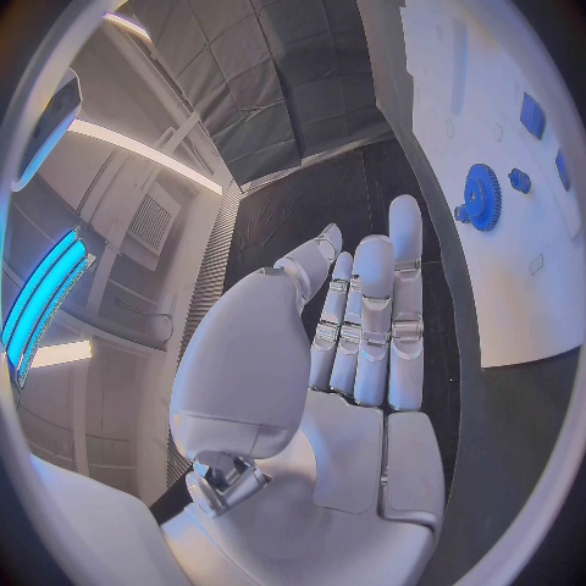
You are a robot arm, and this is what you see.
Camera-wise, the point at column 194, row 206 or the point at column 278, row 131, which is closer? Answer in a sentence. Answer: In the depth comparison of the point at column 194, row 206 and the point at column 278, row 131, the closer one is the point at column 278, row 131.
Which is at less depth: the point at column 191, row 227 or the point at column 173, row 361? Answer in a sentence. Answer: Measured from the camera, the closer of the point at column 191, row 227 and the point at column 173, row 361 is the point at column 173, row 361.
Determine the distance from the point at column 194, row 206 to the point at column 385, row 121. Answer in a sentence. Answer: The point at column 194, row 206 and the point at column 385, row 121 sit about 235 centimetres from each other.
Estimate how far the point at column 288, row 193 lies from the point at column 173, row 361 in the physical scene. Answer in a sentence. Answer: Between the point at column 173, row 361 and the point at column 288, row 193, the distance is 144 centimetres.
i need the depth for the point at column 385, row 121
Answer in a sentence. Answer: Looking through the camera, the point at column 385, row 121 is about 78 centimetres away.
What's the distance to the point at column 210, row 293 from the camera position? Answer in a sentence. Answer: In camera coordinates, the point at column 210, row 293 has a depth of 116 centimetres.
Tell me the distance between the point at column 191, row 227 and the point at column 278, row 131. Answer in a sentence. Answer: The point at column 191, row 227 and the point at column 278, row 131 are 150 centimetres apart.
